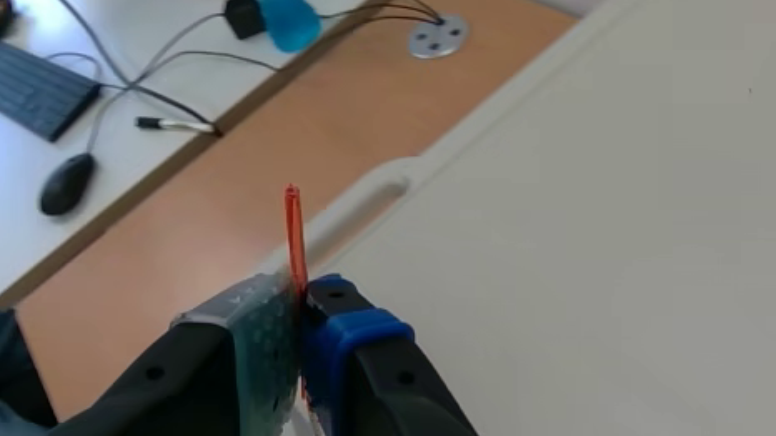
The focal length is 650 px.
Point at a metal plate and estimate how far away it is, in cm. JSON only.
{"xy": [432, 40], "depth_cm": 79.1}
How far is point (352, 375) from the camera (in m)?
0.10
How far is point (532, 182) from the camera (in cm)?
34.6
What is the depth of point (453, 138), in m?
0.38
